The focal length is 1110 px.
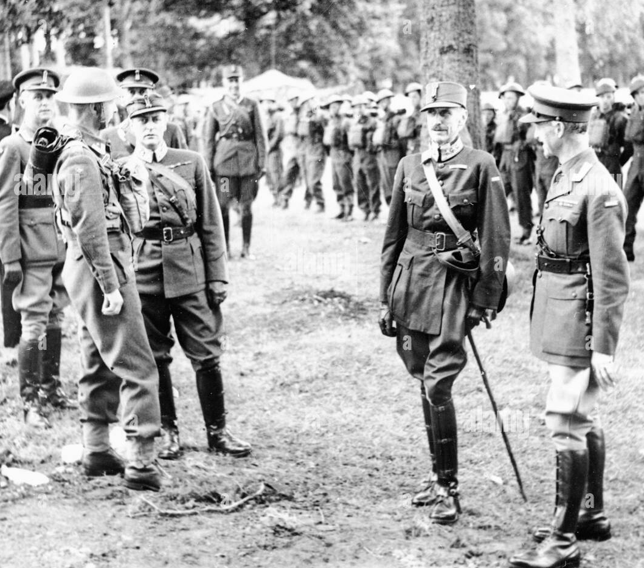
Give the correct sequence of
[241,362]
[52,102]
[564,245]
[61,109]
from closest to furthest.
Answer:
[564,245] → [52,102] → [241,362] → [61,109]

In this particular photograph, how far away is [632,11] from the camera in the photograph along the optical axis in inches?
1822

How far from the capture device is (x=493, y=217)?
5.59m

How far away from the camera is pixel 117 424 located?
284 inches

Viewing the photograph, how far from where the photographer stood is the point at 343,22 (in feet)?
123

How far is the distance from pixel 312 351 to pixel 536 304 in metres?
4.45

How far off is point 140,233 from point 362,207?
487 inches

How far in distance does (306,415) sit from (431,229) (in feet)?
8.27

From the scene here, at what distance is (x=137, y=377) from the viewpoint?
19.7 ft

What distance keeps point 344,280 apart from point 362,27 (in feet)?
90.3

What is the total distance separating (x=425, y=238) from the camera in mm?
5786

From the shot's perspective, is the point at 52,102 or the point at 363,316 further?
the point at 363,316

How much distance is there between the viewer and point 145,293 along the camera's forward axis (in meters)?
6.46

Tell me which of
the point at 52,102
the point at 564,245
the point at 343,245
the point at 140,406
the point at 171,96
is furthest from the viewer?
the point at 171,96

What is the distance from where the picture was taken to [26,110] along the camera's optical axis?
7.56m

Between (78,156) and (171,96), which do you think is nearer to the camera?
(78,156)

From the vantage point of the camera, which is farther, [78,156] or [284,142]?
[284,142]

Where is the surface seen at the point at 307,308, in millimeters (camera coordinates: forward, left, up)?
(11037, 145, -242)

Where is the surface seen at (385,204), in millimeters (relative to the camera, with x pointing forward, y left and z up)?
(20002, -1149, 1434)

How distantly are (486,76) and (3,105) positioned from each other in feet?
175

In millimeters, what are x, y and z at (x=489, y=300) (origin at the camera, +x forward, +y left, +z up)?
(5644, -850, -84)

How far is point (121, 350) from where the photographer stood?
595 cm

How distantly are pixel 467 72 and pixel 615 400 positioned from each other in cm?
425
